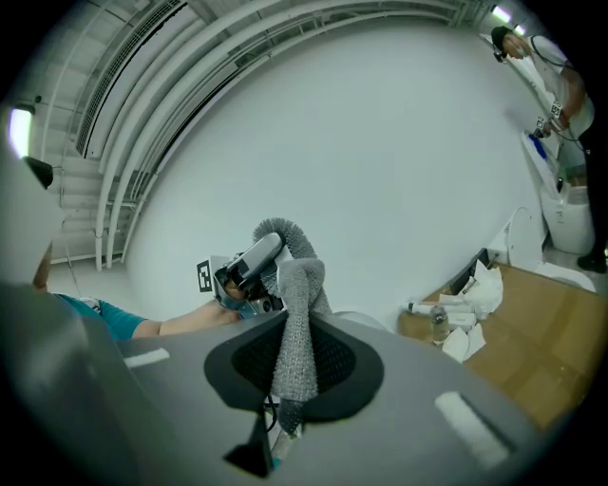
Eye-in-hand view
true distance the spot at pixel [434, 273] to the spot at pixel [395, 317] (cm): 29.2
deeper object, the spot at pixel [434, 273] vs the spot at pixel [172, 202]: spot at pixel [172, 202]
nearer item, the spot at pixel [422, 154] vs the spot at pixel [234, 290]: spot at pixel [234, 290]
the spot at pixel [395, 317] camera range (cm): 60.8
estimated 3D distance, the spot at pixel [234, 290] to the spot at pixel [172, 202] (cm): 127.8
the spot at pixel [333, 216] depth value (cm): 65.4
the spot at pixel [341, 158] camera range (cm): 63.1
dist the spot at pixel [341, 158] to the spot at pixel [333, 216] (cm): 29.4
